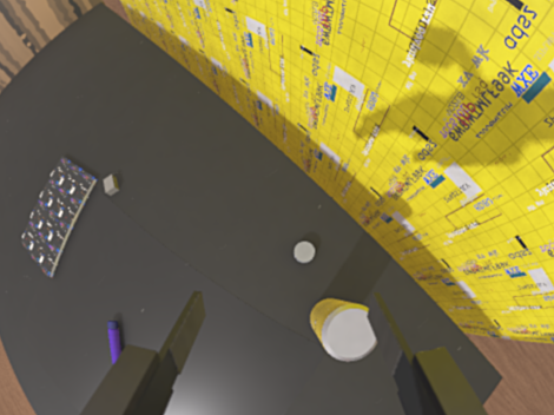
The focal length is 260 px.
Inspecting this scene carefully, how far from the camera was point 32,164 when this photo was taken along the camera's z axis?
1.447 ft

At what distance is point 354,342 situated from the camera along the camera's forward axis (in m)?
0.194

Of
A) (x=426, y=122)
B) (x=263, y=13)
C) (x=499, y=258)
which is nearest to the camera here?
(x=426, y=122)

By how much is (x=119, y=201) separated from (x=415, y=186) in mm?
477

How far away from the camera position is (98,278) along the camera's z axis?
1.154 ft

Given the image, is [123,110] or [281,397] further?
[123,110]

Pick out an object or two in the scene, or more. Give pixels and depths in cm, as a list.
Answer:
- cap [304, 251]: 33.9 cm
- block [111, 185]: 38.6 cm
- can [343, 329]: 19.9 cm
- book [57, 213]: 38.2 cm
- marker [114, 340]: 30.6 cm

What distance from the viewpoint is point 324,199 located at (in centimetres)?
37.6

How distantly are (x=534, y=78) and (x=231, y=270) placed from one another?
40.0 cm

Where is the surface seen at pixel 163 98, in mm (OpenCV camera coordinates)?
(-233, -220, 459)

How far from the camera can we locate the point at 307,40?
0.289 meters

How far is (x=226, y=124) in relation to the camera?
42.7 centimetres

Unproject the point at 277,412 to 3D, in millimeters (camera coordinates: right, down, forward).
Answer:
(-1, 287, 283)

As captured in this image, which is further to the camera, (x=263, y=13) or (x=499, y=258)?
(x=263, y=13)

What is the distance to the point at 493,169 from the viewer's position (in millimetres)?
197

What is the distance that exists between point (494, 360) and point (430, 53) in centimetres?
142.1

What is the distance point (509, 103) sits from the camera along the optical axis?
5.49 inches

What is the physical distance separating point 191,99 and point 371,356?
1.750ft
